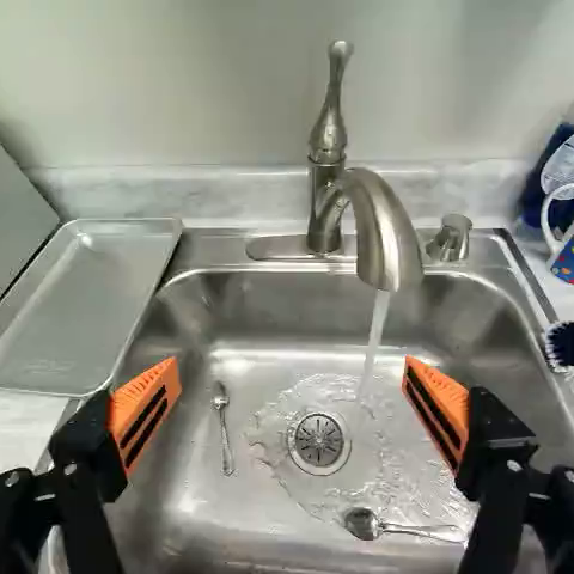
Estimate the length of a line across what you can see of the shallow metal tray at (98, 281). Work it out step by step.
Physical size ≈ 32.4 cm
Edge pixels: (17, 390), (146, 219)
Apparent size = √((146 − 17)² + (390 − 219)²) = 214 px
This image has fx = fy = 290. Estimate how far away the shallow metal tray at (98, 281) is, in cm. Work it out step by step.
Depth = focal length × physical size ÷ apparent size = 290 × 32.4 ÷ 214 = 43.9 cm
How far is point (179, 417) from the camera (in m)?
0.503
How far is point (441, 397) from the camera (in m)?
0.136
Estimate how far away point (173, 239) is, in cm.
50.1
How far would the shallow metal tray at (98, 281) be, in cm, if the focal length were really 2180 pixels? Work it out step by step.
Depth = focal length × physical size ÷ apparent size = 2180 × 32.4 ÷ 214 = 330.1 cm
